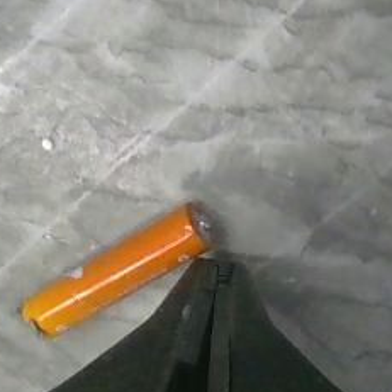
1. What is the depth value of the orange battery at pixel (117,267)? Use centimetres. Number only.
15.2
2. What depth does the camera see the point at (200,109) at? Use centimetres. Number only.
14.3
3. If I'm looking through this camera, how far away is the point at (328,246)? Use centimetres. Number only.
14.7
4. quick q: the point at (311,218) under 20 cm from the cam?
Yes
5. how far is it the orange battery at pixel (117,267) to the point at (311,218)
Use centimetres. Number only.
4.1
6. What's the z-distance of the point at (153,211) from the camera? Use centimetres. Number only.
15.1
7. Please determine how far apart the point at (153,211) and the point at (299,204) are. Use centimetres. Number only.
3.0
